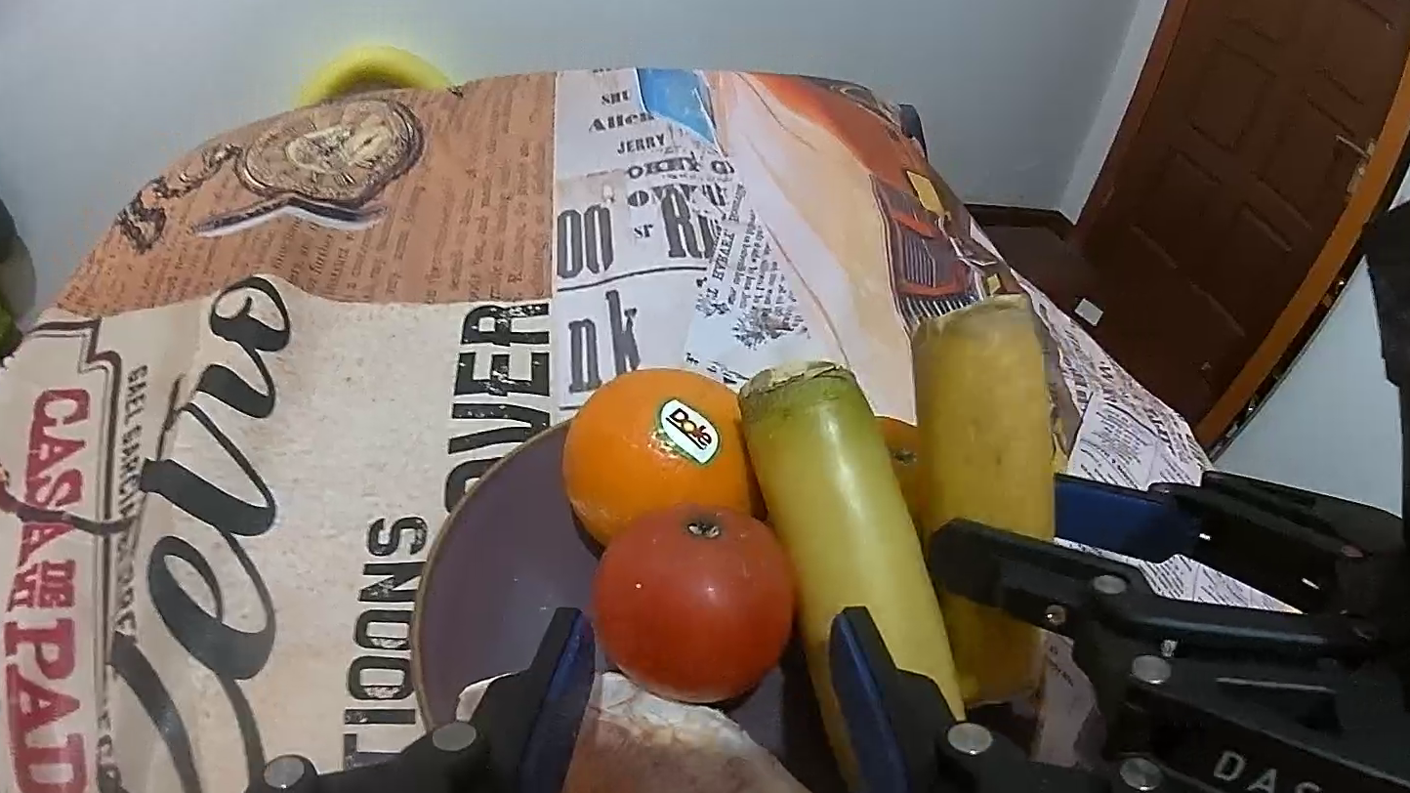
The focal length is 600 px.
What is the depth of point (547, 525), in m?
0.19
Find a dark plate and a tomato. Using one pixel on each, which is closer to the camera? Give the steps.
Dark plate: pixel (510, 556), depth ~ 18.0 cm
Tomato: pixel (694, 591), depth ~ 13.0 cm
Compare the depths: 13.0 < 18.0
Closer to the camera: tomato
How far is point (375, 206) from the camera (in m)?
0.28
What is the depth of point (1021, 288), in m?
0.33
